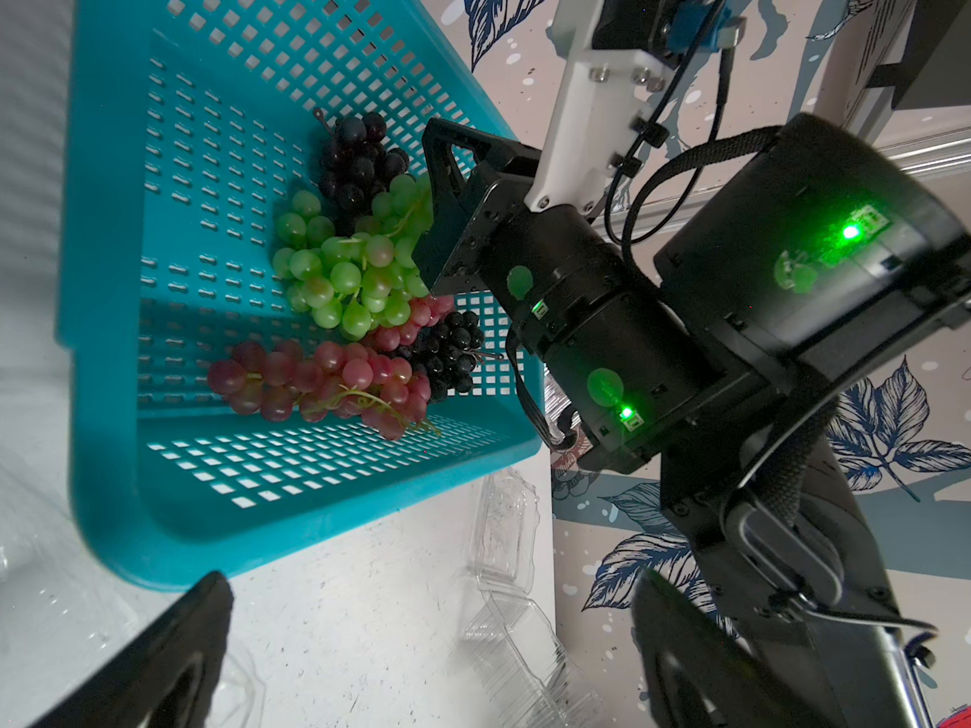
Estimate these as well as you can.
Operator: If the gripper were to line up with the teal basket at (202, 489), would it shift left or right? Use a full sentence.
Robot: In this image, the teal basket at (202, 489) sits on the gripper's left.
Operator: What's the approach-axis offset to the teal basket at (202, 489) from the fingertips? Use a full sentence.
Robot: Counting only the direction the gripper points, the teal basket at (202, 489) is ahead of the jaw tips by 4.8 centimetres.
